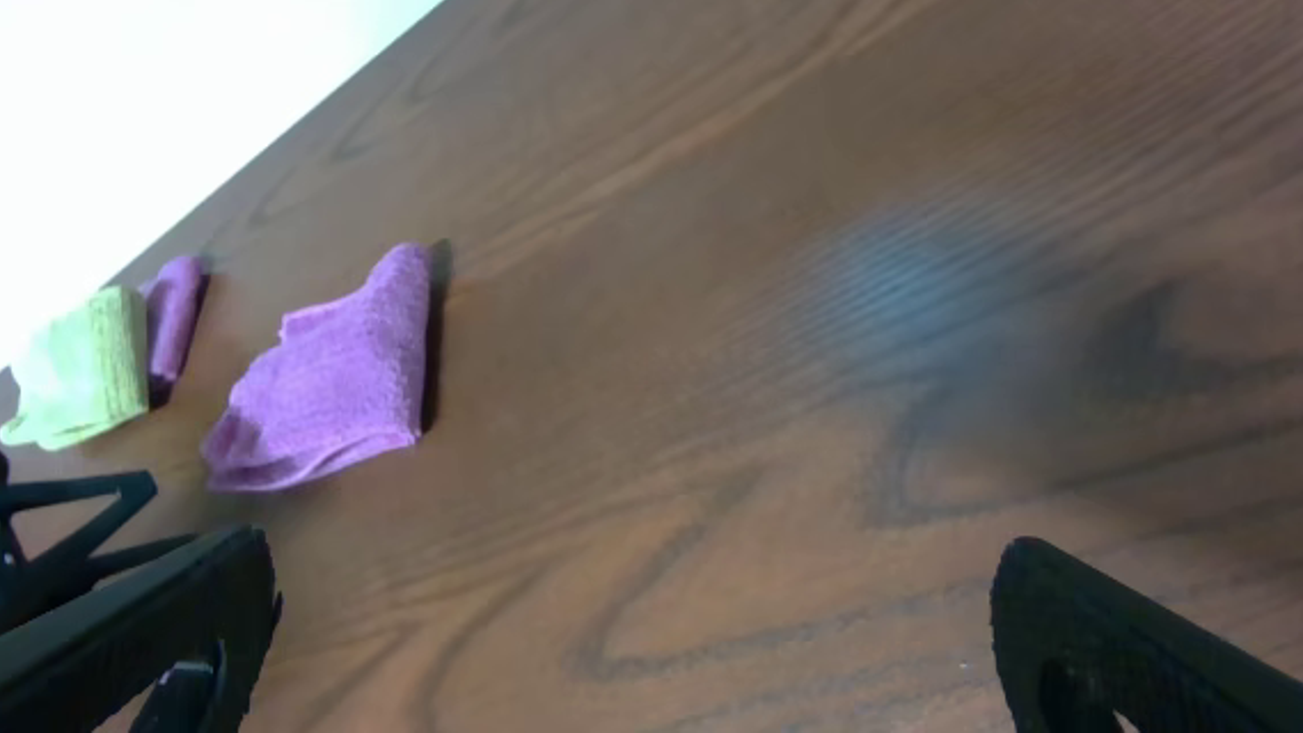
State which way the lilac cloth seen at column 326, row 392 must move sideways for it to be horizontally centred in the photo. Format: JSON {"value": "right"}
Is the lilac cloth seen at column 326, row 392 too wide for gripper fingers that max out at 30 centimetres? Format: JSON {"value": false}
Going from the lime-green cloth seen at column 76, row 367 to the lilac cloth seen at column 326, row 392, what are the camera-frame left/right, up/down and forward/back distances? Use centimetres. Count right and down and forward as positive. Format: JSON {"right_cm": 28.7, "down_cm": 0.1, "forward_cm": -18.6}
